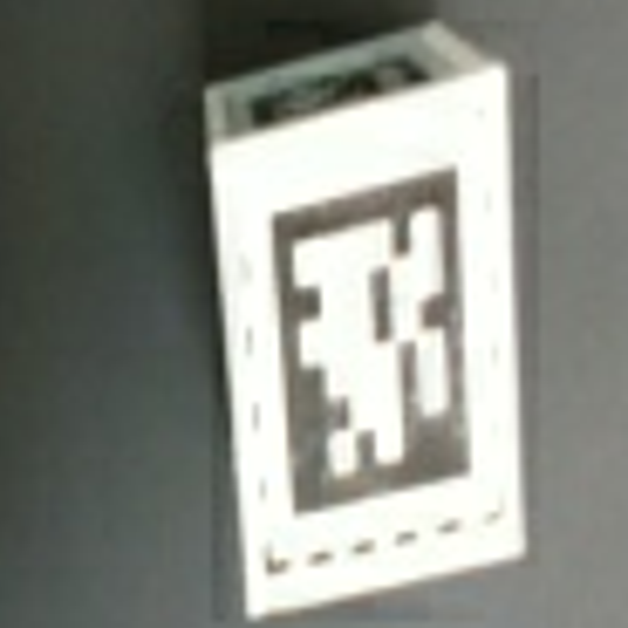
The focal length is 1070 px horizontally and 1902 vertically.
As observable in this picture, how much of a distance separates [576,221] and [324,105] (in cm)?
4.2

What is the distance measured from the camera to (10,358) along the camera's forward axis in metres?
0.143

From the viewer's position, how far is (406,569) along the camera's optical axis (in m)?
0.122

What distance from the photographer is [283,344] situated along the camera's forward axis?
0.117m

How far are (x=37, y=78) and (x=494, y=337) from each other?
0.202ft

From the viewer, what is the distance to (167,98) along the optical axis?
0.464 feet

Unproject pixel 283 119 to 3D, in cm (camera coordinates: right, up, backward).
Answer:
(-0.4, 1.3, -12.6)

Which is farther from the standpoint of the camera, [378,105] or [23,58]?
[23,58]

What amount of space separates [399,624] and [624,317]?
3.8cm

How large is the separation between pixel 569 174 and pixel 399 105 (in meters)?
0.042

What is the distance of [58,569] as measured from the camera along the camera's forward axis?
0.148m

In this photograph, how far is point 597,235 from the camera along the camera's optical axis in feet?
0.496

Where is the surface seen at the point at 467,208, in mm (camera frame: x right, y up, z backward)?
(16, 6, -118)

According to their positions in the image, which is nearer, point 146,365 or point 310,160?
point 310,160

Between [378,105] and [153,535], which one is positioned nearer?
[378,105]

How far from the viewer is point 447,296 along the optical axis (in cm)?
11.9

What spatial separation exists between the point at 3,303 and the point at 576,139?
0.077 m

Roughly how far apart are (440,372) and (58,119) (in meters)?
0.054

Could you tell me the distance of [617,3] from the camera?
5.80 inches

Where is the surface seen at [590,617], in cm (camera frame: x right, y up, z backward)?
(3.9, -2.4, -15.8)

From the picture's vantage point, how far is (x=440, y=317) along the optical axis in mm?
119
